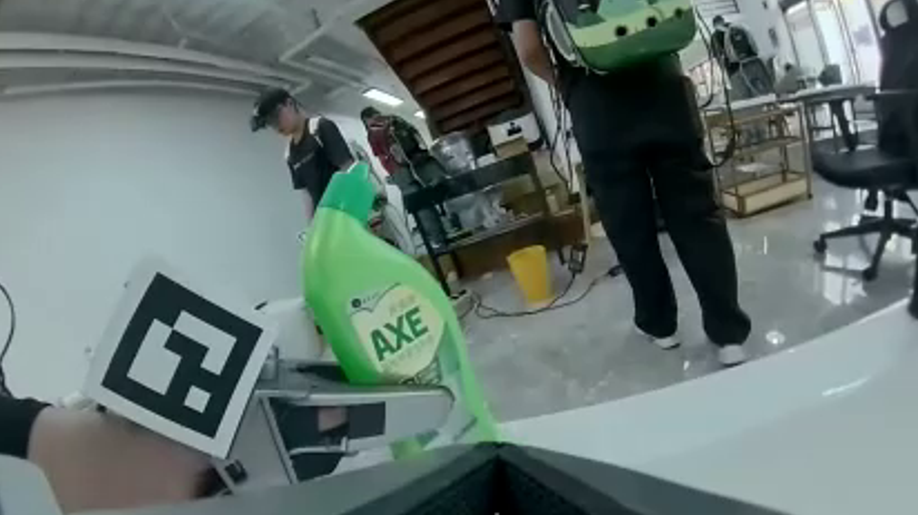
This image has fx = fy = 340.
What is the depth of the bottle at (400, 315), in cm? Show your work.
Real size ≈ 8.0 cm
Edges: (335, 351), (442, 292)
Size in the image = √((442 − 335)² + (351 − 292)²) = 122 px
Distance from the camera = focal length × real size / size in the image = 340 × 8.0 / 122 = 22.3 cm
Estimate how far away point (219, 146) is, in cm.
236.8
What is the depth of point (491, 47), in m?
3.239
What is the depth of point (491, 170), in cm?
227.0
